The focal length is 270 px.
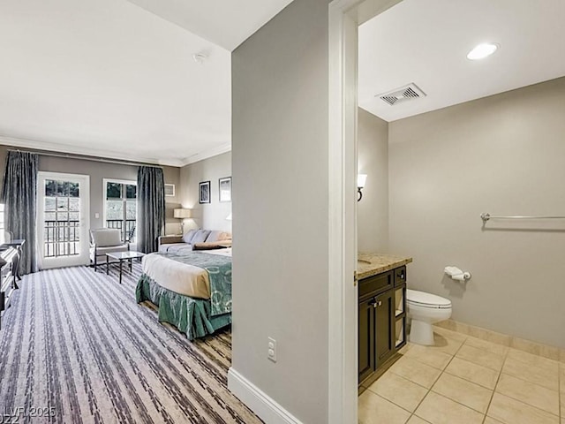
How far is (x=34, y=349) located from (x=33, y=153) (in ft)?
15.5

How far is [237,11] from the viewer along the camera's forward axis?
60.4 inches

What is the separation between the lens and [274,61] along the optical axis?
1601mm

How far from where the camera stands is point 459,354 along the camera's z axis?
7.79ft

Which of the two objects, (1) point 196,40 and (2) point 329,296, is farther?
(1) point 196,40

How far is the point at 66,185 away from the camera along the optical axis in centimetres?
592

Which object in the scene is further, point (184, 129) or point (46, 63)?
point (184, 129)

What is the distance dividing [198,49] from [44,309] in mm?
3553

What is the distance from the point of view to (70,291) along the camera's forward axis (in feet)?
13.4

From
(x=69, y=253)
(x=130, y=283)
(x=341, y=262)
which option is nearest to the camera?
(x=341, y=262)

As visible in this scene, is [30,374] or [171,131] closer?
[30,374]

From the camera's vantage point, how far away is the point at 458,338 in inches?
105

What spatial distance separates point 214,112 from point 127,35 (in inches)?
68.6

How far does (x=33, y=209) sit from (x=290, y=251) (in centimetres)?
630

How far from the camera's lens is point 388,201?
3312 millimetres

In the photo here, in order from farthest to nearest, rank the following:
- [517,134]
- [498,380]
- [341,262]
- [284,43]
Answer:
[517,134] → [498,380] → [284,43] → [341,262]

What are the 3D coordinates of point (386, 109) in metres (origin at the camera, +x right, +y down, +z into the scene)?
(1.14, -1.13, 2.97)

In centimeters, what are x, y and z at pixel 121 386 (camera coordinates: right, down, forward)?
(-113, 123, 191)

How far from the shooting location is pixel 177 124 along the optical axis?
4.38 meters

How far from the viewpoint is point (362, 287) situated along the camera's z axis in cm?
180

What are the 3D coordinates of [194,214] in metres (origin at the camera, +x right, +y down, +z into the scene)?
(-2.29, 0.06, 7.09)

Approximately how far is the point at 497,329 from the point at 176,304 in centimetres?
316

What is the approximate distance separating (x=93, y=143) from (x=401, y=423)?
657 cm
